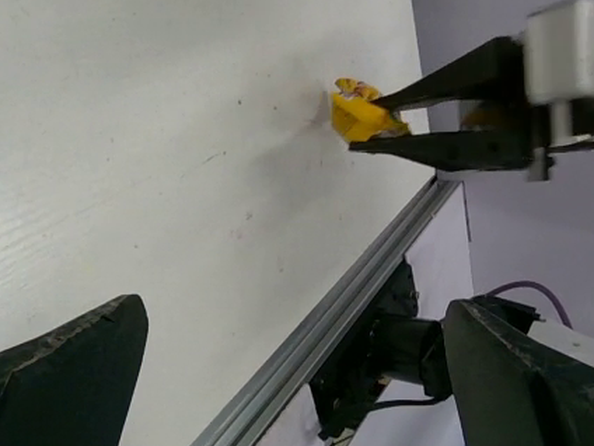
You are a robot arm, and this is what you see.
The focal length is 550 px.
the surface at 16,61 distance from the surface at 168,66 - 90 millimeters.
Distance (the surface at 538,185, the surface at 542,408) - 649 millimeters.
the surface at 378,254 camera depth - 553 millimeters.
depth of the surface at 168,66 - 319 millimeters.
